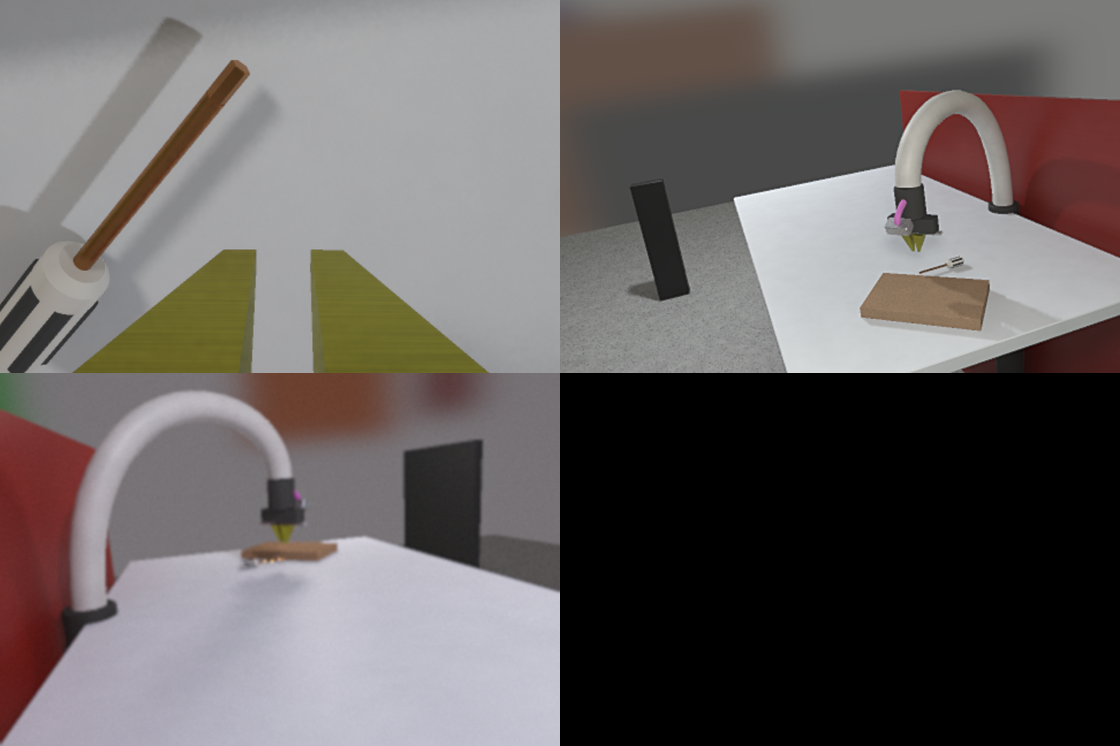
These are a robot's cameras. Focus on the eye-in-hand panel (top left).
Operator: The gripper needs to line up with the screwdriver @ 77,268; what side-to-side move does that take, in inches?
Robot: Should be 2.2 in left.
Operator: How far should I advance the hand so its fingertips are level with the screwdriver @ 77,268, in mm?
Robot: The screwdriver @ 77,268 is 43 mm ahead.
